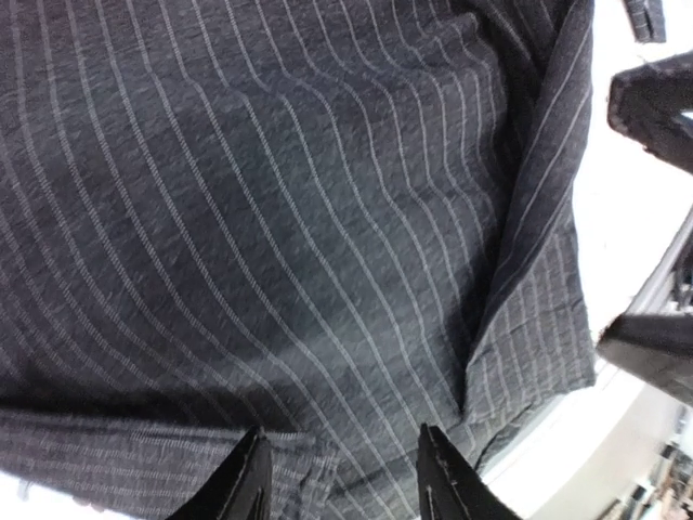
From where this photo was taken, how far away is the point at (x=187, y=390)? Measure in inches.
5.1 inches

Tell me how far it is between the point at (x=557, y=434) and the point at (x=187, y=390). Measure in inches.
11.2 inches

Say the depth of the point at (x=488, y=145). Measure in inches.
6.3 inches

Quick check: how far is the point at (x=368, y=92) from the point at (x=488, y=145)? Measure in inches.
2.5 inches

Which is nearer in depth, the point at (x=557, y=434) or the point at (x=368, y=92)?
the point at (x=368, y=92)

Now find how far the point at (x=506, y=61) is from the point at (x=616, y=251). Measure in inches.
7.2 inches

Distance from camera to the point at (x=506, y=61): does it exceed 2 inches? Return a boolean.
true

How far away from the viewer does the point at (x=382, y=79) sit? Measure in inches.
5.5 inches

